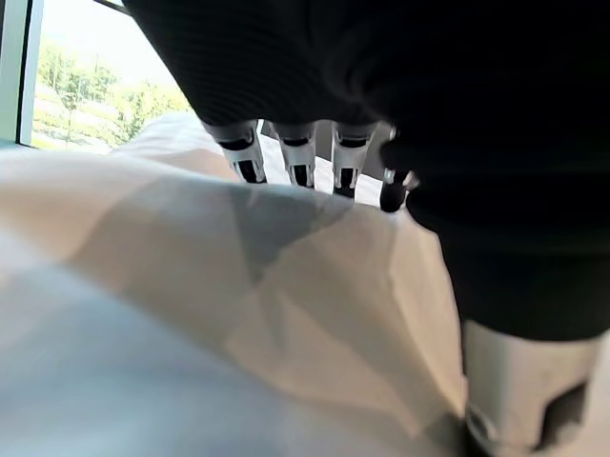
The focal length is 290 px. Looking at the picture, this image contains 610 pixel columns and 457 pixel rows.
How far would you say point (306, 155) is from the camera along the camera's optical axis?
143 millimetres

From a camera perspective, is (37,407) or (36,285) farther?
(36,285)

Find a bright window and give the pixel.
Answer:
(76, 86)

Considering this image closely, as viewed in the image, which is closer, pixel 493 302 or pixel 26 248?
pixel 493 302

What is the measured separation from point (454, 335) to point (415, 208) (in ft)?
0.245

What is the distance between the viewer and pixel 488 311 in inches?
2.60

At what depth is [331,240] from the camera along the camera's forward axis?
13.4cm

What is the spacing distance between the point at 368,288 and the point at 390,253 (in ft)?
0.076

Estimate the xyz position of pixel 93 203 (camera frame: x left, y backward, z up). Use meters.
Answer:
(0.102, -0.135, 0.016)

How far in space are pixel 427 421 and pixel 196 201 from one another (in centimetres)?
13.0

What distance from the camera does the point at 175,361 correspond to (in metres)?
0.093

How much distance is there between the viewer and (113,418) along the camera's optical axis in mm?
80

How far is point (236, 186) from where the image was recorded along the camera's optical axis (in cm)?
15.0

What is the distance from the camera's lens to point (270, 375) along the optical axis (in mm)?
94

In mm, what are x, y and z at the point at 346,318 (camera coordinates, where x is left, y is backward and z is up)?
(-13, -111, -31)

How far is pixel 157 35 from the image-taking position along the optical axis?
0.069 meters

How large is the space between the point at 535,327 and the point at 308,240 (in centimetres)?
8.8

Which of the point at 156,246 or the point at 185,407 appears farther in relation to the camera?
the point at 156,246
